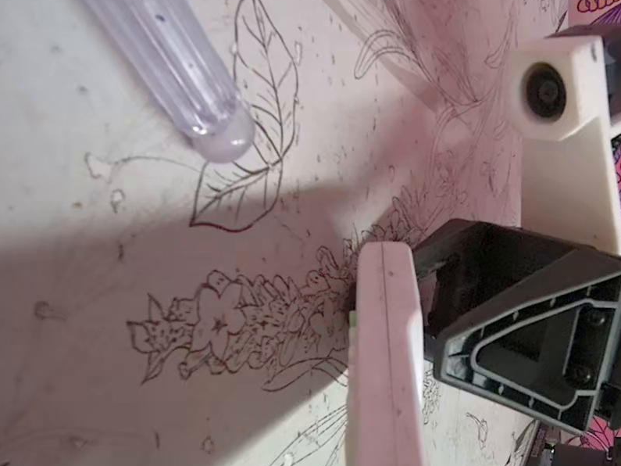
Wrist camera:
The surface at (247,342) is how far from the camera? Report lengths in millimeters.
156 millimeters

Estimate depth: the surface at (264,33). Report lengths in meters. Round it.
0.17 meters

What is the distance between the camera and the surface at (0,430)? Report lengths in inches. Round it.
4 inches

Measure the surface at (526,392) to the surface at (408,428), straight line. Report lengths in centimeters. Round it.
10 centimeters

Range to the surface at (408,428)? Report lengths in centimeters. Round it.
10 centimeters

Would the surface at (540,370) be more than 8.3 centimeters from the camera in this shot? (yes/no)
yes

